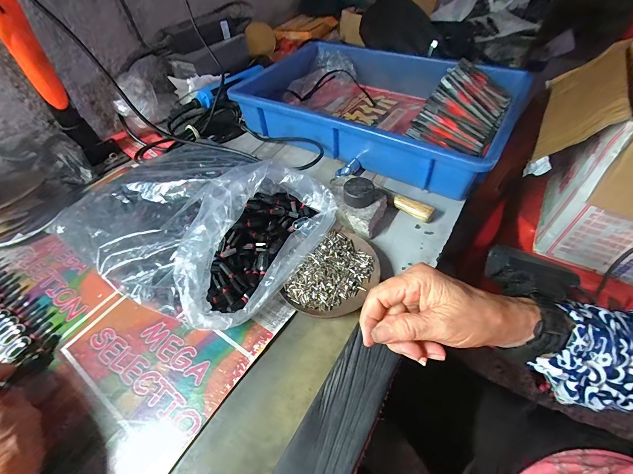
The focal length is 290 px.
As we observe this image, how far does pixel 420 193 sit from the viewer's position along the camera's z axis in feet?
1.391

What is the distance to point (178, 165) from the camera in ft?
1.334

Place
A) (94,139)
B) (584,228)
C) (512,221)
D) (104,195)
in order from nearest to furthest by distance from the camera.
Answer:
(104,195), (584,228), (94,139), (512,221)

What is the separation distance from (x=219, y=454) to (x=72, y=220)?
333 millimetres

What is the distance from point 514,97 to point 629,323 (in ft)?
1.276

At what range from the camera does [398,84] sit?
2.118 ft

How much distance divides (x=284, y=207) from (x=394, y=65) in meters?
0.438

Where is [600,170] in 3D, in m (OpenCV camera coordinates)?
(0.358, -0.084, 0.367)

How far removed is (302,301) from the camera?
0.306m

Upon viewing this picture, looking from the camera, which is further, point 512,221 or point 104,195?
point 512,221

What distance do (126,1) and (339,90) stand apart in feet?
1.343

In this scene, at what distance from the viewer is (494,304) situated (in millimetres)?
229

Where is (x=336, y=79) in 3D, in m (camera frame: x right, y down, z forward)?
(0.043, -0.343, 0.634)

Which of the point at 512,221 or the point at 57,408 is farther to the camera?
the point at 512,221

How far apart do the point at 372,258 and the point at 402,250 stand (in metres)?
0.049

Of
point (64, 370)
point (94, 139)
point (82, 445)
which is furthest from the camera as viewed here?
point (94, 139)

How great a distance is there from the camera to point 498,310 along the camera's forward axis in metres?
0.227

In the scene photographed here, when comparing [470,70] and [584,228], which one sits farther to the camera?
[470,70]

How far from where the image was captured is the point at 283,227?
36.6cm

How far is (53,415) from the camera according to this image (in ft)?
0.862

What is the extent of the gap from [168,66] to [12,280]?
18.31 inches

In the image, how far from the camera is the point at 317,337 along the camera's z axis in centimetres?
29.5

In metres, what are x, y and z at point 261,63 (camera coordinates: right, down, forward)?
(-0.122, -0.387, 0.648)
